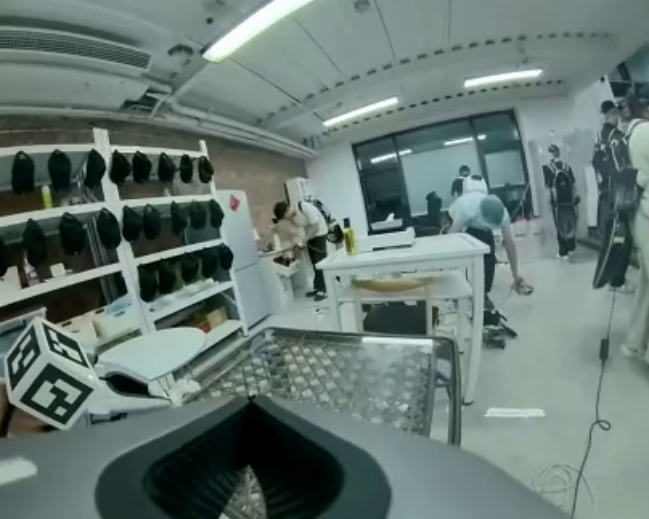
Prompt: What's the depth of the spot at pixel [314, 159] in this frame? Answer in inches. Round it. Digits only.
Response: 202

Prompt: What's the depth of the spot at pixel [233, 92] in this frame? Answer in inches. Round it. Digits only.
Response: 105

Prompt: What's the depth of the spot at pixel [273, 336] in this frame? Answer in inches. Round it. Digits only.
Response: 31

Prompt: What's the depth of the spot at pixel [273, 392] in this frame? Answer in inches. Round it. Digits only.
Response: 20

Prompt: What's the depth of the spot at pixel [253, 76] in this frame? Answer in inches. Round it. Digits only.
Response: 97

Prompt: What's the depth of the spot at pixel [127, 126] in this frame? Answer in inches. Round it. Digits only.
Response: 71

